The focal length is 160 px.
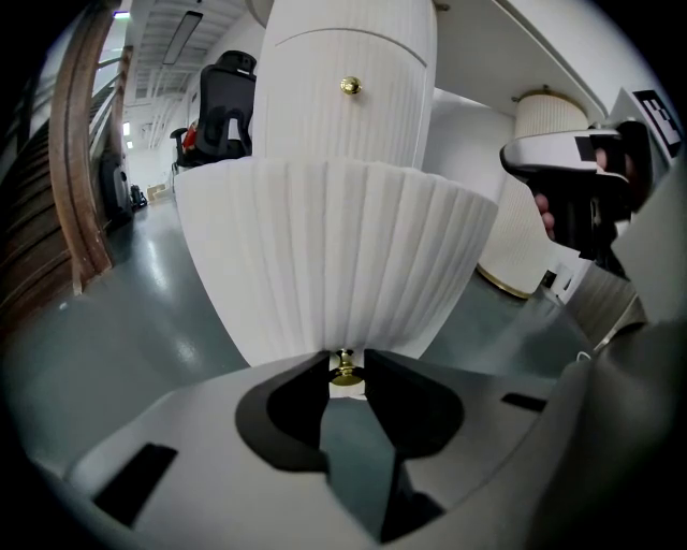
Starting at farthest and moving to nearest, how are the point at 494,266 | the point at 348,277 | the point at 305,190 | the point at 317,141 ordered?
the point at 494,266
the point at 317,141
the point at 348,277
the point at 305,190

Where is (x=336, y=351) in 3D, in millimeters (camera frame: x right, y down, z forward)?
(-5, 52, 103)

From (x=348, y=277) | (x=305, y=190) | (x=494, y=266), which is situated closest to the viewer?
(x=305, y=190)

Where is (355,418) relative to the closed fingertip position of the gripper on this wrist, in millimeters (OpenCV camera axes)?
(9, 166, 88)

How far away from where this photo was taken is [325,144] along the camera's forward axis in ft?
0.610

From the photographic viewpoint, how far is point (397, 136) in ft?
0.649

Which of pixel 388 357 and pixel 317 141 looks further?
pixel 317 141

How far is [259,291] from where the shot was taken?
0.281ft

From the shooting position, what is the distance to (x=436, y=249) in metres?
0.085

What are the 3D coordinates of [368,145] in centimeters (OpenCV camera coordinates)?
(3.5, -18.4, 19.3)

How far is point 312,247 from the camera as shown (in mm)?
73

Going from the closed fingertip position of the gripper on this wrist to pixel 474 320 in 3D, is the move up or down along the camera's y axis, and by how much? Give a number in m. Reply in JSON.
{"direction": "down", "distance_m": 0.072}

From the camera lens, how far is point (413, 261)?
3.35 inches

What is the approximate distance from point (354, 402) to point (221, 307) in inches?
9.29

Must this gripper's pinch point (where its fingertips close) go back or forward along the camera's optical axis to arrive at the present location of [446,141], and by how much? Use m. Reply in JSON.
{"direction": "forward", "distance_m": 0.453}

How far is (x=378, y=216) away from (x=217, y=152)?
4.487ft

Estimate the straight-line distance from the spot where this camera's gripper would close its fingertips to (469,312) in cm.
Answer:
44.3

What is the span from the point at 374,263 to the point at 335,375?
77 mm

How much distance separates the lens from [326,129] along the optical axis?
0.174 m

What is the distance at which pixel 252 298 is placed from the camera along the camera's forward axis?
0.089 metres

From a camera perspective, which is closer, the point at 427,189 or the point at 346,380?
the point at 427,189

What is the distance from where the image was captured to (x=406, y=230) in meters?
0.075

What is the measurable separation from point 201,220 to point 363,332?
0.119m

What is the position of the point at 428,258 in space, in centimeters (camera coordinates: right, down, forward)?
(4.9, -0.9, 8.7)

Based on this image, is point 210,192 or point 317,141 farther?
point 317,141

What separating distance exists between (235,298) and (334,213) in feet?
0.269

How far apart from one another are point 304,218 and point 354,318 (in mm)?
63
